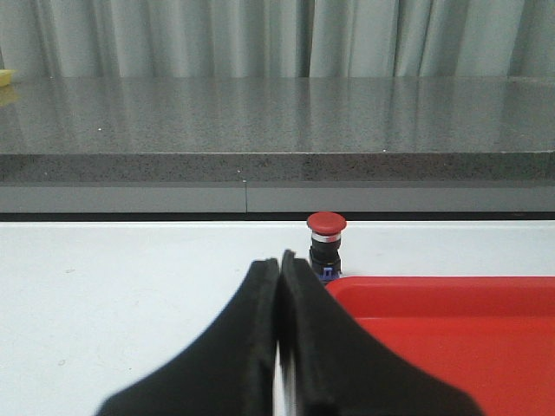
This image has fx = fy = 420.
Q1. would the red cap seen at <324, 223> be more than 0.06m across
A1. No.

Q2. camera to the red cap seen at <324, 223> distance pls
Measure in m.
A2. Somewhere near 0.406m.

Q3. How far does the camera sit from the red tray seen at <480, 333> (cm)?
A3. Around 37.5cm.

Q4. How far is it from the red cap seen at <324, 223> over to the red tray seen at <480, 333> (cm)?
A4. My estimate is 16.5cm.

